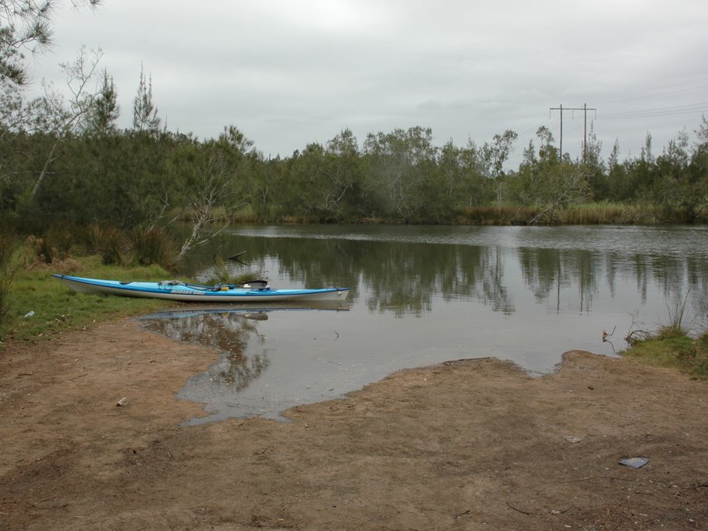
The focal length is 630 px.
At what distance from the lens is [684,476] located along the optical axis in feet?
14.6

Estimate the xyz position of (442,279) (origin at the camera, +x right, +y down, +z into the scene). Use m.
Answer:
(2.64, 0.42, 18.94)

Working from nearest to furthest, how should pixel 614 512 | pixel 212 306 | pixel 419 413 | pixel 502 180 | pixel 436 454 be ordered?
pixel 614 512, pixel 436 454, pixel 419 413, pixel 212 306, pixel 502 180

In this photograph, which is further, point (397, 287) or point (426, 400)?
point (397, 287)

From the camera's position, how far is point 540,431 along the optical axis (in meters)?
5.58

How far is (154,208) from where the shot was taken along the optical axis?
20.5m

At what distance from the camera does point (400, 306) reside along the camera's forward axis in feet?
45.9

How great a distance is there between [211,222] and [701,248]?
20.5 metres

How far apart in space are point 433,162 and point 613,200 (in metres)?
16.5

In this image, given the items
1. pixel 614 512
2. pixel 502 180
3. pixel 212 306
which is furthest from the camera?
pixel 502 180

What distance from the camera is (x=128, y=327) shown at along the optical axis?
1028cm

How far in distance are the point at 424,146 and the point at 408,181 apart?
5.38 metres

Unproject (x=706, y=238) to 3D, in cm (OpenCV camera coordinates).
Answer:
(1768, -137, 3211)

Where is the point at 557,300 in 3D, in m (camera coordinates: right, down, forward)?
(4.79, 0.83, 15.00)

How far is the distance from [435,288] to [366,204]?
42283 mm

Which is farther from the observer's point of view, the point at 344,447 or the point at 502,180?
the point at 502,180

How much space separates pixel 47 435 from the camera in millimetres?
5144

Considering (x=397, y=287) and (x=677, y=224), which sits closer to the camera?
(x=397, y=287)

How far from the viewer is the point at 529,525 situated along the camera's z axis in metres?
3.75

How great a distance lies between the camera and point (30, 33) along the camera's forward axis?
7.87 m

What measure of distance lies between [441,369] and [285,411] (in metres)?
2.55

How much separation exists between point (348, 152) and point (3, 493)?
55.8 m

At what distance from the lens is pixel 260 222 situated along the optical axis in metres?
59.1
